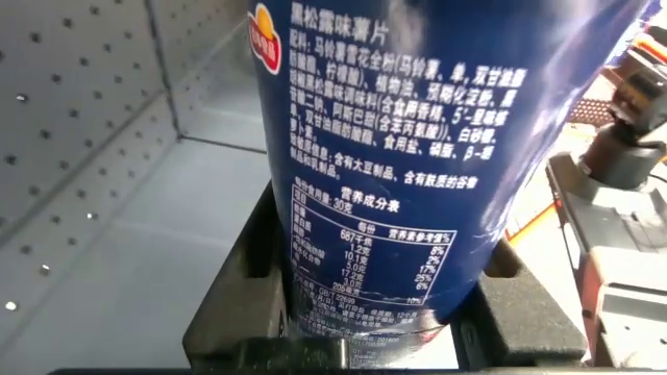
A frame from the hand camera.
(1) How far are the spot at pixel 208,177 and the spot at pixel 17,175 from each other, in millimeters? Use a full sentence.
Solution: The distance from the spot at pixel 208,177 to the spot at pixel 17,175 is 152 mm.
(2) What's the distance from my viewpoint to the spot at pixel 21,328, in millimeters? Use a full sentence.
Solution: The spot at pixel 21,328 lies at roughly 207 mm from the camera.
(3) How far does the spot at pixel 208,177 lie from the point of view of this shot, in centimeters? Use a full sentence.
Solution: Along the camera's viewing axis, the spot at pixel 208,177 is 33.5 cm out.
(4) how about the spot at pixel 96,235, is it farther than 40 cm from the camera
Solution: No
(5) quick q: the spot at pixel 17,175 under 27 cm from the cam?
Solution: Yes
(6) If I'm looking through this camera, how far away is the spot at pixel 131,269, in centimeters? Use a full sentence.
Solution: Relative to the camera, the spot at pixel 131,269 sits at a depth of 25.3 cm.
